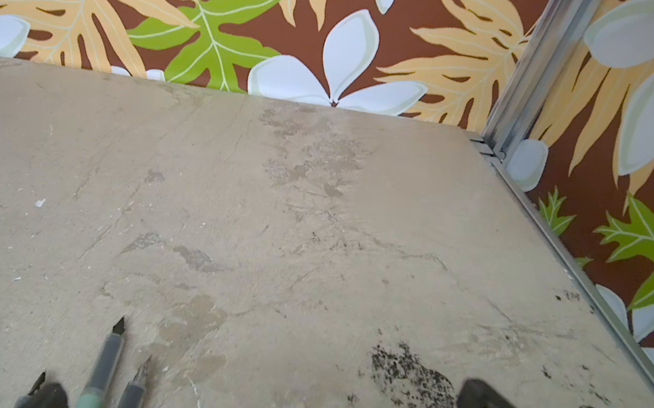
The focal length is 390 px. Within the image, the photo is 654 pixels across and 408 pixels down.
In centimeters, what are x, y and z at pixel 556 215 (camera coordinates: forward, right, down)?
(48.6, 24.7, 1.0)

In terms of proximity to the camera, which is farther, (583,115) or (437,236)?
(583,115)

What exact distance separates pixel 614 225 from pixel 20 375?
48.1cm

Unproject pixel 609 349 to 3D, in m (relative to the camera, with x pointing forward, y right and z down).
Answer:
(0.301, 0.182, 0.089)

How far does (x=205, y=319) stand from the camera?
22.6cm

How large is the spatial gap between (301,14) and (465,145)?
23.7 centimetres

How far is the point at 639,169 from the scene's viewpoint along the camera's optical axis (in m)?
0.40

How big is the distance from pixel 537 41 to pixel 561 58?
3.1cm

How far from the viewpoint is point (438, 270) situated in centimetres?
31.3

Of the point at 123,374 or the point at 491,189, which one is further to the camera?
the point at 491,189

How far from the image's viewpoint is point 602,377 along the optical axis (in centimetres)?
28.0

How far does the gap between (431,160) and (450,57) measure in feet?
0.47

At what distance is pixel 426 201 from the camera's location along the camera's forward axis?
1.241 ft

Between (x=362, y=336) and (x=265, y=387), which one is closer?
(x=265, y=387)

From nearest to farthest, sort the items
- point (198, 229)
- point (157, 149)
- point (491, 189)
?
point (198, 229) → point (157, 149) → point (491, 189)

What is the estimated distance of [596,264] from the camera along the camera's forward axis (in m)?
0.43

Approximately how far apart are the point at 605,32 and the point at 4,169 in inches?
22.77

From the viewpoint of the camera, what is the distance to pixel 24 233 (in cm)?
23.2

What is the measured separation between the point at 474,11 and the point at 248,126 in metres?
0.29

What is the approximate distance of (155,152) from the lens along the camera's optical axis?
0.33 metres

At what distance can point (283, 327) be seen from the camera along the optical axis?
239mm

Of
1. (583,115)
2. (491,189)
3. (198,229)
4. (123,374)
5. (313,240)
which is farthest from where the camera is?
(583,115)

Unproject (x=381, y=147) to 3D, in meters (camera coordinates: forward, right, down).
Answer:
(0.434, 0.054, -0.058)
